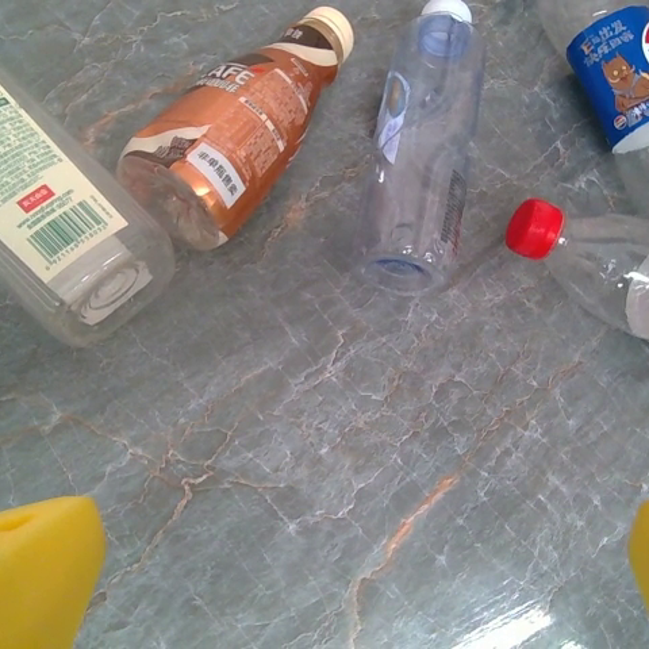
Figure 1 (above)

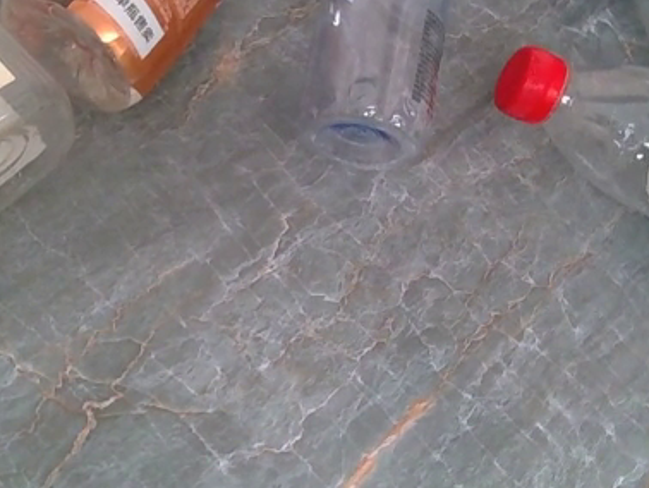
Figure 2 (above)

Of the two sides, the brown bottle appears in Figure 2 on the left.
